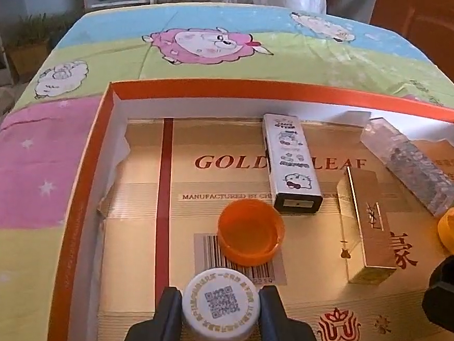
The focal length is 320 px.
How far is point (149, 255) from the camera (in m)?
0.145
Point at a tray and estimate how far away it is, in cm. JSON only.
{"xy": [79, 214], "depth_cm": 13.1}
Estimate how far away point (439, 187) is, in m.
0.163
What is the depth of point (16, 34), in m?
1.284
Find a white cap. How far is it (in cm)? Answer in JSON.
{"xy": [221, 308], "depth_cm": 11.3}
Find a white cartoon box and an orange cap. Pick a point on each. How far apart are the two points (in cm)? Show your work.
White cartoon box: pixel (291, 171), depth ≈ 16.6 cm
Orange cap: pixel (251, 231), depth ≈ 14.3 cm
Gap across the image ≈ 3.8 cm
Depth gap = 16.6 − 14.3 = 2.3 cm
Straight-line distance = √(gap across the image² + depth gap²) = √(3.8² + 2.3²) = 4.4 cm
